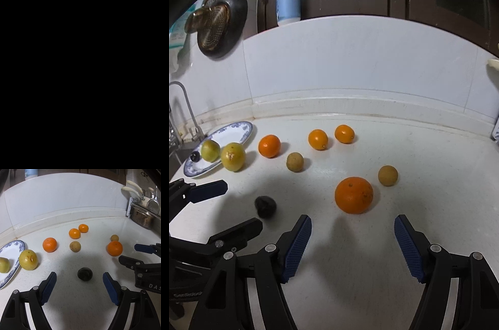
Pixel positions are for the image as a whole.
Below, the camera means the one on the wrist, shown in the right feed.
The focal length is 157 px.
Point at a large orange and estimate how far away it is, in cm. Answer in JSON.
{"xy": [353, 195], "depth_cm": 15.1}
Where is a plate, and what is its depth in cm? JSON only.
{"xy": [245, 128], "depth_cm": 30.9}
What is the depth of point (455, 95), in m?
0.29
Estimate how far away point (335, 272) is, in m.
0.12
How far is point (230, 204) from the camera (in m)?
0.17
